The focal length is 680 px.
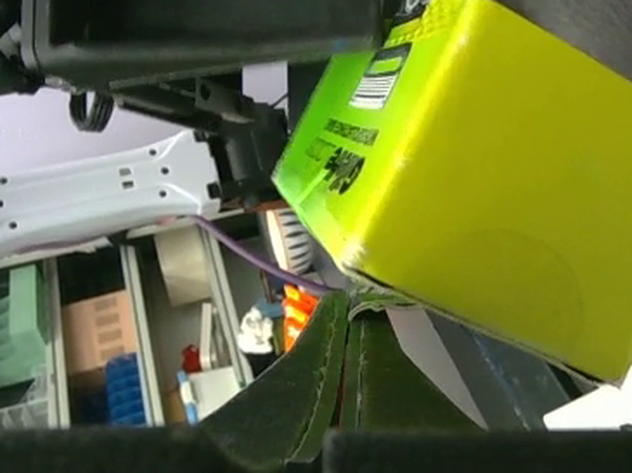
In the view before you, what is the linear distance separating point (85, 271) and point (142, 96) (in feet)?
9.492

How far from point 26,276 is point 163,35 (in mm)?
2672

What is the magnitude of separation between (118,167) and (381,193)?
470 mm

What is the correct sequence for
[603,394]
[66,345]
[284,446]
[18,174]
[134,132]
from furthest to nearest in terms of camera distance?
[66,345]
[134,132]
[18,174]
[603,394]
[284,446]

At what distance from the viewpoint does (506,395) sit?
0.453 metres

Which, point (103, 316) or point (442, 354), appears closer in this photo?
point (442, 354)

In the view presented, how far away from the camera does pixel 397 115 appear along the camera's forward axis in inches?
4.31

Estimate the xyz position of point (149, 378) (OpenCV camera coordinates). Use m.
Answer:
(-0.578, 0.497, 2.465)

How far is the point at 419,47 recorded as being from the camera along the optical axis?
0.113 m

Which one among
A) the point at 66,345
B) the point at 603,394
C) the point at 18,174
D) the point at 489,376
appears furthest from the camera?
the point at 66,345

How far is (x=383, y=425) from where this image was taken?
0.255ft

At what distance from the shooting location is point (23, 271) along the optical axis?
2640 mm

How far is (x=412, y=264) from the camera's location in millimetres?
104

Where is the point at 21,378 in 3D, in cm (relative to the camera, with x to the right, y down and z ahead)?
(-102.6, 49.6, 249.5)

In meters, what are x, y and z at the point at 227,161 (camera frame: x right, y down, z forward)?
(-0.070, -0.060, 0.556)

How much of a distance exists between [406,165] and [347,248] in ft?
0.052

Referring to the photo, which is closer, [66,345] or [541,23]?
[541,23]

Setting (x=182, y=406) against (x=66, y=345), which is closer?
(x=182, y=406)

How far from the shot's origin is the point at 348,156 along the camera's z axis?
0.414ft

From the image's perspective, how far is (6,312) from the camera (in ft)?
8.338

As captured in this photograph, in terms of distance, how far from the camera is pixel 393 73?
0.121 metres

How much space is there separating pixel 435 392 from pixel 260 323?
7.887ft
